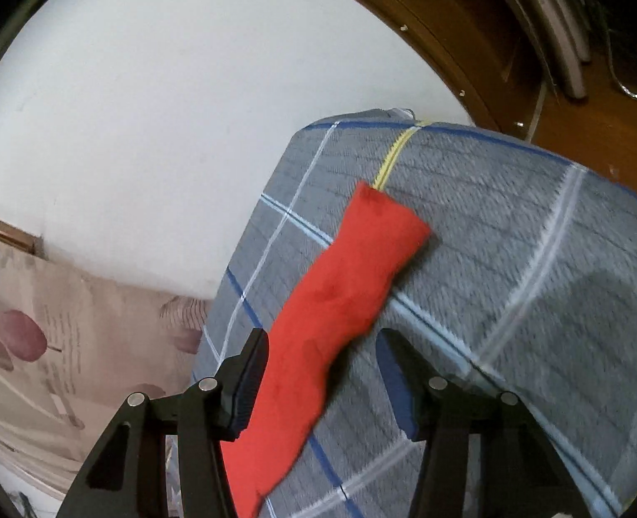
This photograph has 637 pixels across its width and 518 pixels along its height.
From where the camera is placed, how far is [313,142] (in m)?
0.258

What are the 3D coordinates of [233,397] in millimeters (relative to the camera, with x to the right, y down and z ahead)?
(-27, 44, 70)

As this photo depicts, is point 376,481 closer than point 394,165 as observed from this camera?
Yes

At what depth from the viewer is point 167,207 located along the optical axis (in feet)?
0.934

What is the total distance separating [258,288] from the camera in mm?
258

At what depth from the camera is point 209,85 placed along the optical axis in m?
0.236

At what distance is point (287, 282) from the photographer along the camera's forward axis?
213 millimetres

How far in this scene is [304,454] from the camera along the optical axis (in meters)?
0.133

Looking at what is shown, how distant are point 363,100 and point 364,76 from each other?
0.124ft

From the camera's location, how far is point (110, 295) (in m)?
0.288

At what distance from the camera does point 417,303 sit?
107 mm

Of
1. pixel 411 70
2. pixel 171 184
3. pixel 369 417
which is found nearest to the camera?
pixel 369 417

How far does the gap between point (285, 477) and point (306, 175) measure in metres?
0.268

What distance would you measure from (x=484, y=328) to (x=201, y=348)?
40.6 centimetres

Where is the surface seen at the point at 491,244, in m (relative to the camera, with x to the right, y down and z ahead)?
(0.068, -0.006, 0.084)

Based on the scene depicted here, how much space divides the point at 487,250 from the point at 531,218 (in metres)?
0.023

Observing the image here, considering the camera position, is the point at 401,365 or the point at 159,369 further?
the point at 159,369

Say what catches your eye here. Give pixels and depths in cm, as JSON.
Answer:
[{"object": "bedspread", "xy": [510, 236], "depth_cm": 7.7}, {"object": "white wall", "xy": [157, 111], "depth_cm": 22.5}]
